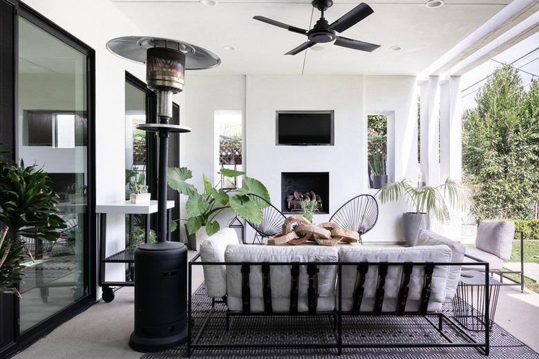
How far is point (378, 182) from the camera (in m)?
6.42
